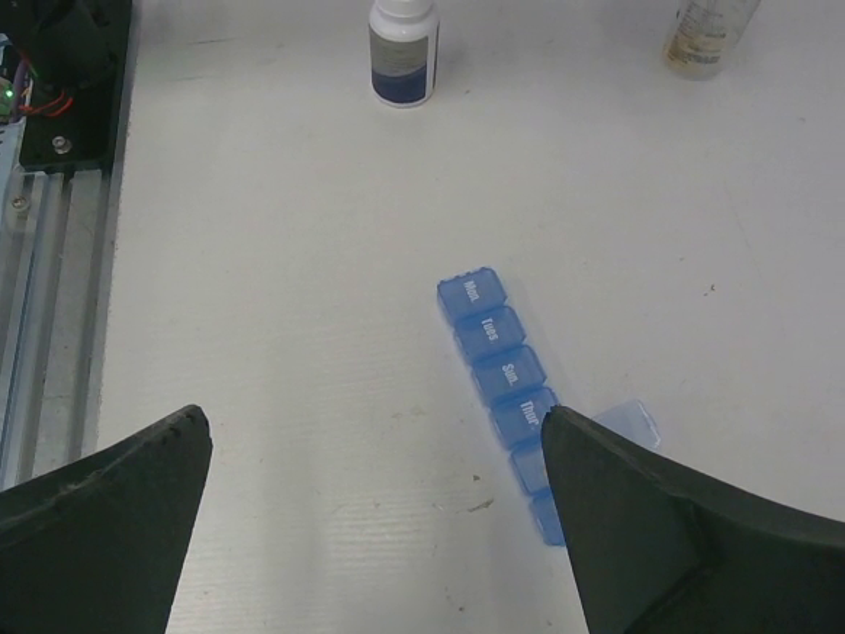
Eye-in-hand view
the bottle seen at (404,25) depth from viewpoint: 15.1 inches
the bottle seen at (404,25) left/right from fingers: Right by 0.6 inches
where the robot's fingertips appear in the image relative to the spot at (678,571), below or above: Above
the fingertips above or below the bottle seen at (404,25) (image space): Below
